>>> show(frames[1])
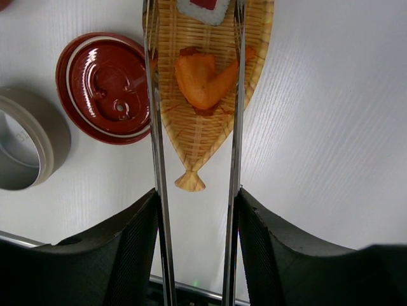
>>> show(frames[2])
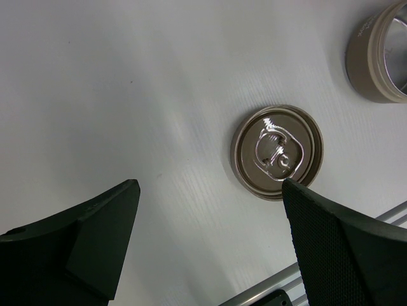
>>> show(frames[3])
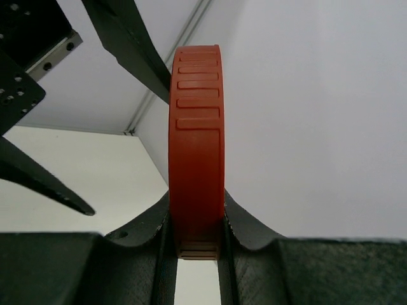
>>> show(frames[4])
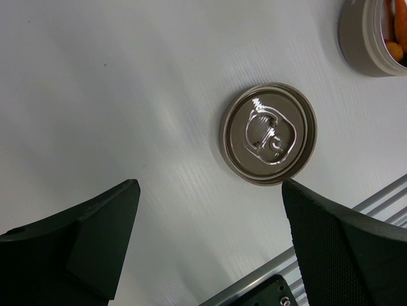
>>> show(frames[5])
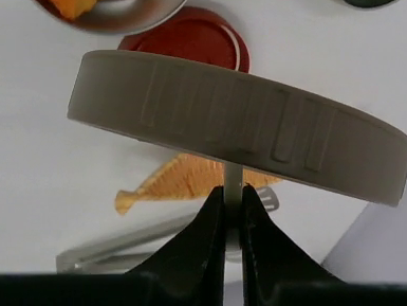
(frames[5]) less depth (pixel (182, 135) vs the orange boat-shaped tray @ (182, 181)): Pixel (182, 135)
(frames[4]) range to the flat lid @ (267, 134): 29.1 cm
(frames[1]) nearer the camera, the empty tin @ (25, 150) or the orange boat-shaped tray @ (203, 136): The orange boat-shaped tray
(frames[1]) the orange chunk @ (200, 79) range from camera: 21.6 cm
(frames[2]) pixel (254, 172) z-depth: 30.2 cm
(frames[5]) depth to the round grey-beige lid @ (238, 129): 9.0 cm
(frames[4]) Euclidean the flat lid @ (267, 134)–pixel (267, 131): 0.3 cm
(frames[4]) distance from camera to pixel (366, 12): 25.0 cm
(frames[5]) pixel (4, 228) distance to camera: 43.7 cm
